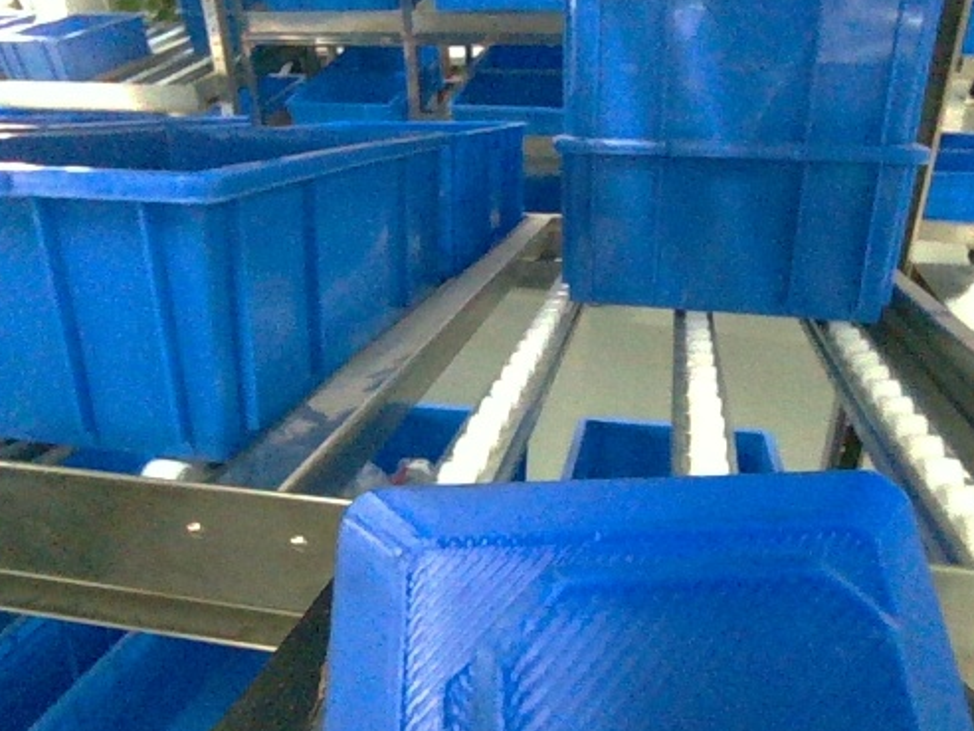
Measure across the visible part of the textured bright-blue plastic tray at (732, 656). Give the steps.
True size ≈ 5.0 cm
Opposite edges: (329, 656), (951, 656)
Size in pixels = 951 - 329 = 622 px
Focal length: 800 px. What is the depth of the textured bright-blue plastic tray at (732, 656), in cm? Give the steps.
Depth = focal length × true size / size in pixels = 800 × 5.0 / 622 = 6.4 cm
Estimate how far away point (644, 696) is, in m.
0.06
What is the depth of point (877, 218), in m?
0.76
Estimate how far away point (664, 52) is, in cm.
74.5
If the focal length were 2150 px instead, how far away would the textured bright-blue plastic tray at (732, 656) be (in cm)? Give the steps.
Depth = focal length × true size / size in pixels = 2150 × 5.0 / 622 = 17.3 cm
